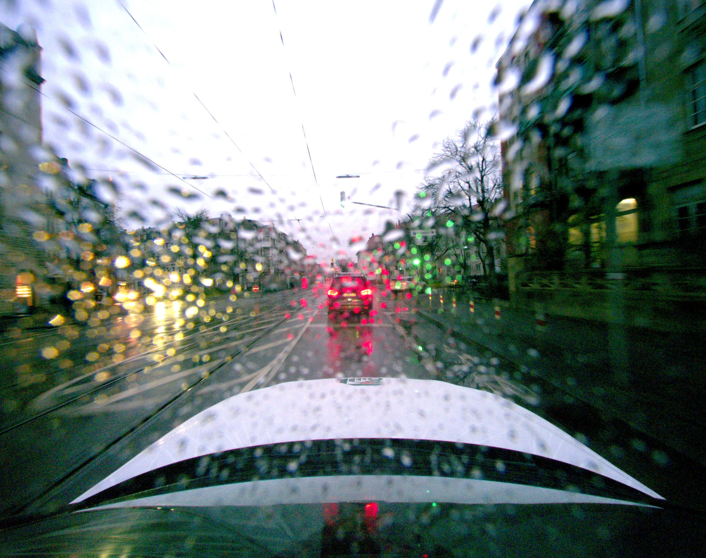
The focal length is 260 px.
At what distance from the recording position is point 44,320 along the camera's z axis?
13814mm

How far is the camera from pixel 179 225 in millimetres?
34979

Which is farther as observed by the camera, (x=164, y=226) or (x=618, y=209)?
(x=164, y=226)

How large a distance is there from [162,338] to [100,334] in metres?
3.49

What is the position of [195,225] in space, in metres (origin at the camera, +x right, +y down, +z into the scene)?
(-22.24, -7.02, 36.27)

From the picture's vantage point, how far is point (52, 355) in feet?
20.3

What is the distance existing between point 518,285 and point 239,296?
2411 centimetres

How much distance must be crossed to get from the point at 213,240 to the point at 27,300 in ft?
75.8

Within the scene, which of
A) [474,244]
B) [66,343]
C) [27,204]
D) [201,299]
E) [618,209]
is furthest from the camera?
[474,244]

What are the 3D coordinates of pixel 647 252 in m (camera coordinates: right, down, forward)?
(10.06, -0.85, 9.19)

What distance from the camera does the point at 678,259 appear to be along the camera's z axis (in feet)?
21.4

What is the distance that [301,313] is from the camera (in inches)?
480

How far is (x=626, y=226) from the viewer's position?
12202 millimetres

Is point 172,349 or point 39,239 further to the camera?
point 39,239

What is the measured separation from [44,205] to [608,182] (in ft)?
91.0

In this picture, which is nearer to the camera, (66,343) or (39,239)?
(66,343)

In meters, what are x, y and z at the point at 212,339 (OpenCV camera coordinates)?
(-3.93, 1.65, 7.16)

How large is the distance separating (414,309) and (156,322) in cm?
1181

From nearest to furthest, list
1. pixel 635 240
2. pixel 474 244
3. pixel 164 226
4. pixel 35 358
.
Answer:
pixel 35 358, pixel 635 240, pixel 164 226, pixel 474 244

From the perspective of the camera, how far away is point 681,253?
6.19 meters

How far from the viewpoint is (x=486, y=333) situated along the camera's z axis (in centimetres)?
648

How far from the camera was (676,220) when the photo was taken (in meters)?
6.26

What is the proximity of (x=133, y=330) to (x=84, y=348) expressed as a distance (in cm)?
312
